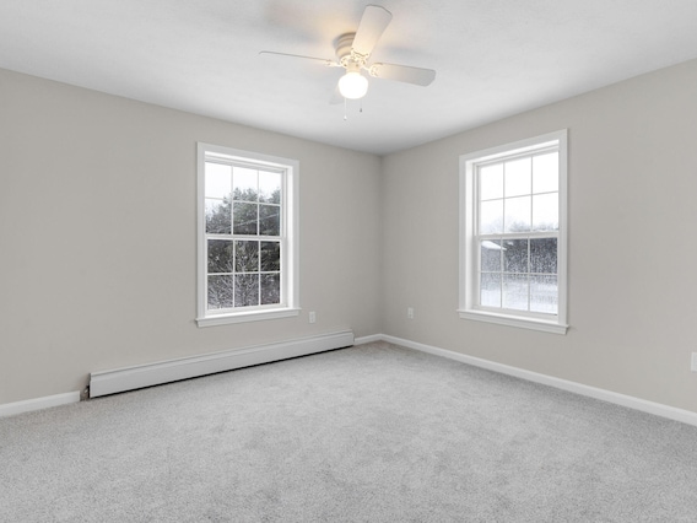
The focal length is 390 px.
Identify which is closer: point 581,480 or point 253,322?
point 581,480

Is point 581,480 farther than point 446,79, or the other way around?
point 446,79

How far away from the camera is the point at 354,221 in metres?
4.88

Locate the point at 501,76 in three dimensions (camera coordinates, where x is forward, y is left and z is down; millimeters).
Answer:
(2845, -1124, -1355)

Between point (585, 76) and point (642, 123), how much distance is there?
1.74ft

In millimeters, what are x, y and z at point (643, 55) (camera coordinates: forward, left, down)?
(2515, -1942, -1351)

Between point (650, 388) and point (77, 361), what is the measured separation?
433 centimetres

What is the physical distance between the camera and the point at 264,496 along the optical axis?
1.87 meters

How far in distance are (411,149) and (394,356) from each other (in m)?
2.45

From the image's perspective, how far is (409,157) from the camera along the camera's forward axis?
4.73 metres

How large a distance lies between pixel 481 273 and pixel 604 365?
55.8 inches

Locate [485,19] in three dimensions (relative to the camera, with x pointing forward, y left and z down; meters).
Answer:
(2.16, -0.76, -1.35)

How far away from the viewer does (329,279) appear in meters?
4.68

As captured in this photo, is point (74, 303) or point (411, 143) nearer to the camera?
point (74, 303)

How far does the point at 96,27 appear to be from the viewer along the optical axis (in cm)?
235

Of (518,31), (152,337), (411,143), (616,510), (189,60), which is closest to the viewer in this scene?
(616,510)

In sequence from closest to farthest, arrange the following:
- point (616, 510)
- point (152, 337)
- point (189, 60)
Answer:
point (616, 510) → point (189, 60) → point (152, 337)

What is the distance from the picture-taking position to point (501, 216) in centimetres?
389

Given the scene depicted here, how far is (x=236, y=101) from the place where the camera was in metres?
3.39

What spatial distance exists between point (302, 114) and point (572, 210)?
252 centimetres

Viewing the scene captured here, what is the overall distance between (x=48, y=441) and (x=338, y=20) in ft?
9.93

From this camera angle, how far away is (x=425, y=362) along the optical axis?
408cm

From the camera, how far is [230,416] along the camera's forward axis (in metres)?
2.79
